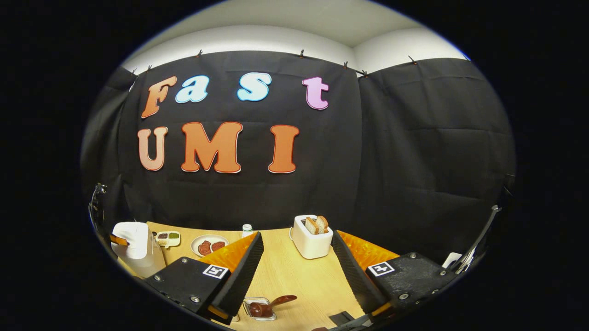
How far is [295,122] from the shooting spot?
0.81 metres

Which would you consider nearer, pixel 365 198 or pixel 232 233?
pixel 232 233

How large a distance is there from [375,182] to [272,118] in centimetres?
76.7

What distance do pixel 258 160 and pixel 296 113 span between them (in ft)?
1.23

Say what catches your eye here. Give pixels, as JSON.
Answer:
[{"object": "sauce dish", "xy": [260, 309]}]

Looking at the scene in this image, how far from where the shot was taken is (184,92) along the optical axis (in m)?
0.57

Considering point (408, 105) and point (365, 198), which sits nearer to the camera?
point (408, 105)

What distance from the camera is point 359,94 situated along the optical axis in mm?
912

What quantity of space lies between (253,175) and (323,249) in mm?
557

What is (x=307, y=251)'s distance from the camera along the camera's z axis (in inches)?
19.72

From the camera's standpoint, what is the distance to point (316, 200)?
3.075 feet

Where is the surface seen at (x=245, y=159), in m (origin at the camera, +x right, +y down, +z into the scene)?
(-0.272, -0.061, 0.766)

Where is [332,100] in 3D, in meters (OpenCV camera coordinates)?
(0.248, -0.519, 0.860)

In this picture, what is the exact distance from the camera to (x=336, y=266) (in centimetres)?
45.0

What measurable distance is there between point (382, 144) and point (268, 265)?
37.95 inches

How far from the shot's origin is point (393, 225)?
65.9 centimetres

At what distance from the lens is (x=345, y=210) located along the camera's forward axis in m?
1.02

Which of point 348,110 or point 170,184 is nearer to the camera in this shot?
point 170,184
